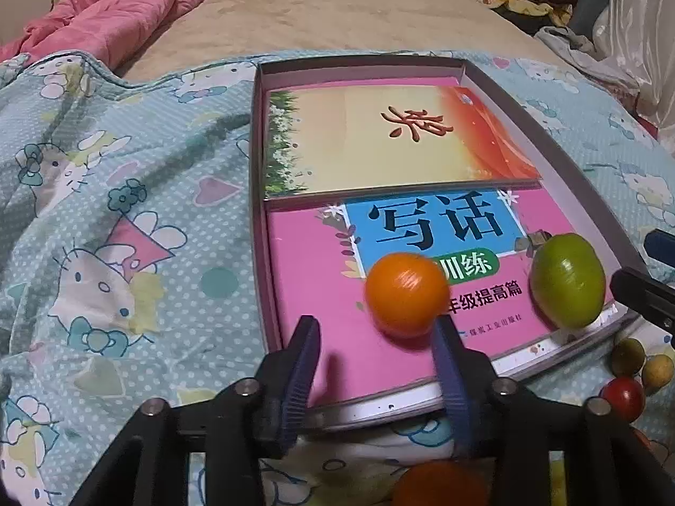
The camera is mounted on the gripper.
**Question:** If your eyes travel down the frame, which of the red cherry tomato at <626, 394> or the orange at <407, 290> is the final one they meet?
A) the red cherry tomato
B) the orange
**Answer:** A

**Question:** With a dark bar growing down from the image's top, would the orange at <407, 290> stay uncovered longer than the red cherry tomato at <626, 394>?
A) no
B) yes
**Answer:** A

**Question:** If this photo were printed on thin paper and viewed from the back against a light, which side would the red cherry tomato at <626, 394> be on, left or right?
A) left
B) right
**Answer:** A

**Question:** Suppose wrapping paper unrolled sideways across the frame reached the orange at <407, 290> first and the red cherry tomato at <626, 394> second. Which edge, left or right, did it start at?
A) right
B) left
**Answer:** B

